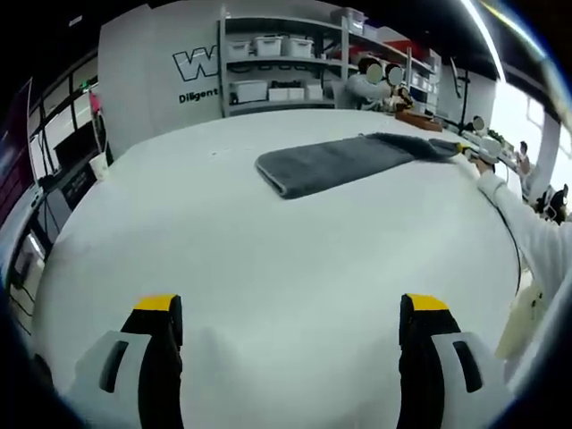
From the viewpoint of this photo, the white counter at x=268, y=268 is 17.8 cm away.
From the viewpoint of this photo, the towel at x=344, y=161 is 34.6 cm away.
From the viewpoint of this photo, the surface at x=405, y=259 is 17.6 cm away.
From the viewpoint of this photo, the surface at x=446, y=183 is 31.7 cm away.
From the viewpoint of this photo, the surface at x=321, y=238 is 20.8 cm away.
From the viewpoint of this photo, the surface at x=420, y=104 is 278.0 cm away.
